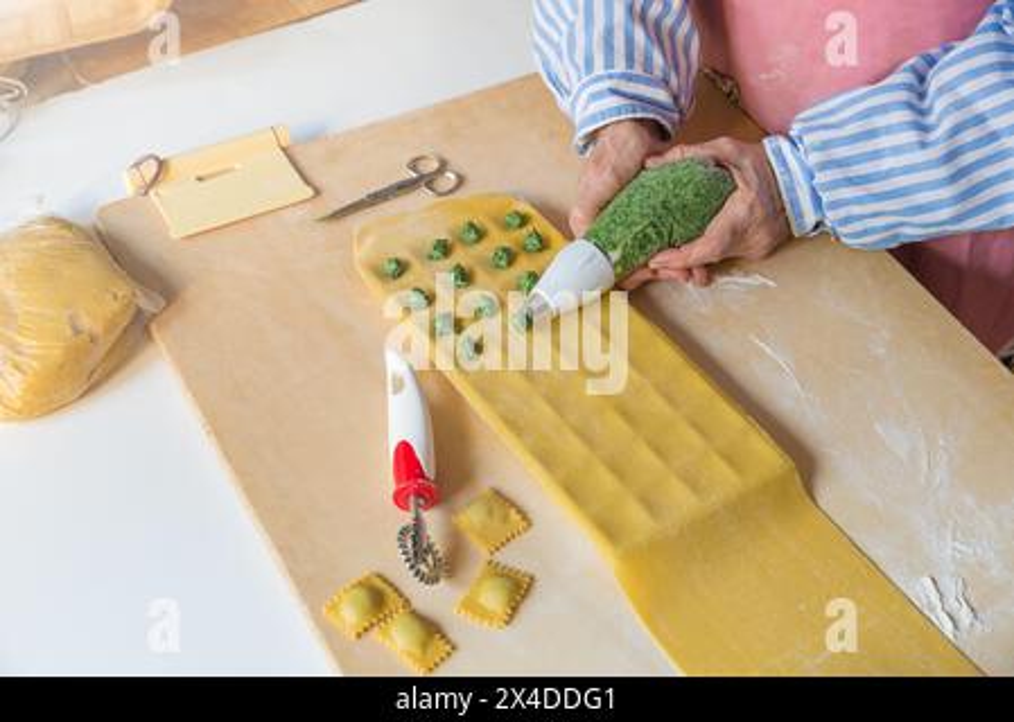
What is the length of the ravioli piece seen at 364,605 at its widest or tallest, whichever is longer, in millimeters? I'd say 56 mm.
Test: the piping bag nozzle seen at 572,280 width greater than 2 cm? Yes.
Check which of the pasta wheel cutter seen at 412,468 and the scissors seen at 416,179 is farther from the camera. The scissors is more distant.
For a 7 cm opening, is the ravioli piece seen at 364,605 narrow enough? Yes.
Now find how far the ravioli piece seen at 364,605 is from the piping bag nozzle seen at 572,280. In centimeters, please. I get 32.8 cm.
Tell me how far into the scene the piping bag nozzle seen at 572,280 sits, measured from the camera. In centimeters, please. About 137.2 cm.
